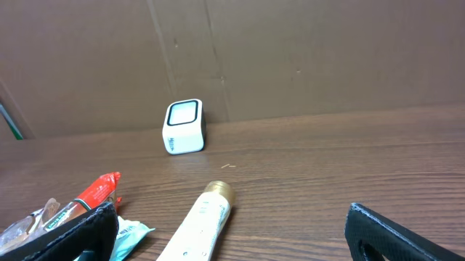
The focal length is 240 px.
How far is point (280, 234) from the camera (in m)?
0.30
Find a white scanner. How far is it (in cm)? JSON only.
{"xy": [184, 127], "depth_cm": 52.3}
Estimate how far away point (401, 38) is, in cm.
48.9
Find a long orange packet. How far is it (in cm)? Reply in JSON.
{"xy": [98, 192], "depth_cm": 35.8}
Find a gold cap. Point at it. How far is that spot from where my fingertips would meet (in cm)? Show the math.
Where the fingertips would meet: at (229, 215), depth: about 9.5 cm
Gold cap: at (221, 190), depth: about 33.3 cm
Forward = object depth - fingertip depth = 33.3 - 9.5 = 23.8 cm
Right of the fingertips: about -1.3 cm
Down from the fingertips: about 5.1 cm
Straight-line distance = sqrt(forward^2 + right^2 + down^2) = sqrt(23.8^2 + (-1.3)^2 + 5.1^2) = 24.4 cm
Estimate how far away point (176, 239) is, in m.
0.28
